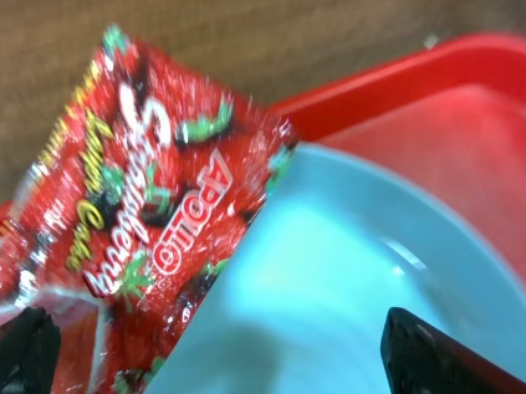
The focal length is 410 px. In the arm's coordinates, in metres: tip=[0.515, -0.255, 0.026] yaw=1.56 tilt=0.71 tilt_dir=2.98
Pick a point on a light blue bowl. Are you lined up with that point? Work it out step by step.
Light blue bowl: at (357, 247)
Going straight down, the gripper lands at: (205, 320)
Gap right in the image ≈ 0.048 m
Gap up in the image ≈ 0.022 m
Image right, in the arm's axes = (cos(yaw), sin(yaw)) = (cos(1.56), sin(1.56)) = (0.011, 1.000)
Image up, in the arm's axes = (-sin(yaw), cos(yaw)) = (-1.000, 0.011)
Move = gap right · image right + gap up · image up = 0.048 · (0.011, 1.000) + 0.022 · (-1.000, 0.011) = (-0.021, 0.048) m
Goal = tip + move = (0.515, -0.255) + (-0.021, 0.048) = (0.494, -0.207) m
Length of the move = √((-0.021)² + 0.048²) = 0.052 m
Lined up (within 0.02 m)? 0.052 ≥ 0.02, so no
